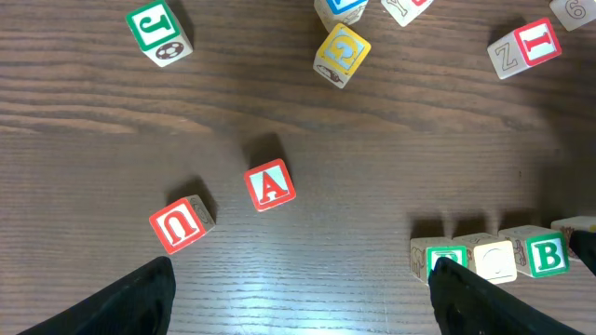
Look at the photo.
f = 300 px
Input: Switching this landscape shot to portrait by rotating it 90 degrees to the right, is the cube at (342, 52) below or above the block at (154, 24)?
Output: Below
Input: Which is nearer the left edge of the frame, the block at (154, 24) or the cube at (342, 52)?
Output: The block
